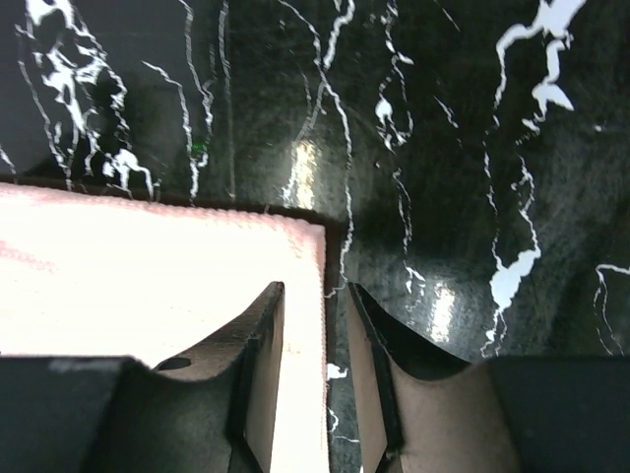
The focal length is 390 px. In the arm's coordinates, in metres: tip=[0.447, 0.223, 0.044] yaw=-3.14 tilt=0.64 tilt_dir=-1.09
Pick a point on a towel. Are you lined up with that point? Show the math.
Towel: pixel (105, 276)
Going straight down, the gripper lands at: (338, 262)
Gap right in the picture ~ -0.131 m
Gap up in the picture ~ -0.019 m
Picture right, in the arm's axes = (cos(yaw), sin(yaw)) = (cos(-3.14), sin(-3.14)) = (-1.000, -0.002)
Picture up, in the arm's axes = (-sin(yaw), cos(yaw)) = (0.002, -1.000)
Move = gap right * picture right + gap up * picture up = -0.131 * (-1.000, -0.002) + (-0.019) * (0.002, -1.000) = (0.131, 0.019) m
Goal = tip + move = (0.447, 0.223) + (0.131, 0.019) = (0.578, 0.242) m
Distance to move = sqrt(0.131**2 + 0.019**2) = 0.132 m
Lined up (within 0.02 m)? 0.132 >= 0.02, so no
